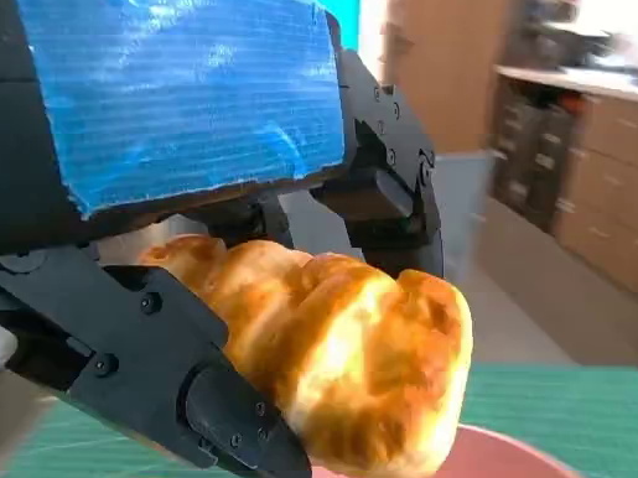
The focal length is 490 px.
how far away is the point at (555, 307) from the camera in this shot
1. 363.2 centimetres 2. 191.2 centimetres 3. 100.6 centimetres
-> 2.
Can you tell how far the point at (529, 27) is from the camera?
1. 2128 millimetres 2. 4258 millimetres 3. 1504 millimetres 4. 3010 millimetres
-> 4.
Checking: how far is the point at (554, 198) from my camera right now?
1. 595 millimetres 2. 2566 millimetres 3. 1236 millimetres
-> 2.
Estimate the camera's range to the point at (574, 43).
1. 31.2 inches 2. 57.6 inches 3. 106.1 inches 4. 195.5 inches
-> 3.
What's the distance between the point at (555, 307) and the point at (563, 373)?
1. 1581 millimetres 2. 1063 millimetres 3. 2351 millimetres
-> 1.
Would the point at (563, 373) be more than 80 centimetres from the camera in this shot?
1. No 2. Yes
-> 1.
